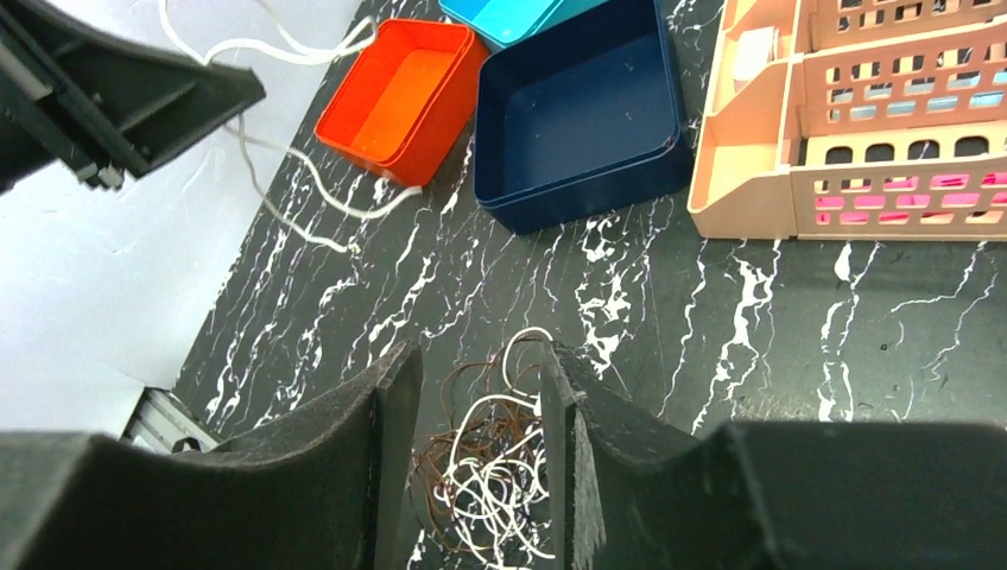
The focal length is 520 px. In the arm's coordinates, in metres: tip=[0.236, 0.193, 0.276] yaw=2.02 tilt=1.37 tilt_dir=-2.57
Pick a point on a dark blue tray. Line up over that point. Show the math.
Dark blue tray: pixel (582, 147)
Where the gripper would land: (694, 460)
Error right in the picture: about -0.051 m
Error up in the picture: about 0.291 m
Picture right, in the arm's axes = (cos(yaw), sin(yaw)) = (cos(2.02), sin(2.02)) = (-0.434, 0.901)
Picture up, in the arm's axes = (-sin(yaw), cos(yaw)) = (-0.901, -0.434)
Move = error right * picture right + error up * picture up = -0.051 * (-0.434, 0.901) + 0.291 * (-0.901, -0.434) = (-0.240, -0.172) m
Goal = tip + move = (0.236, 0.193) + (-0.240, -0.172) = (-0.004, 0.021) m
Length of the move = sqrt((-0.240)^2 + (-0.172)^2) = 0.295 m
Lined up before moving (within 0.02 m)? 0.295 >= 0.02, so no
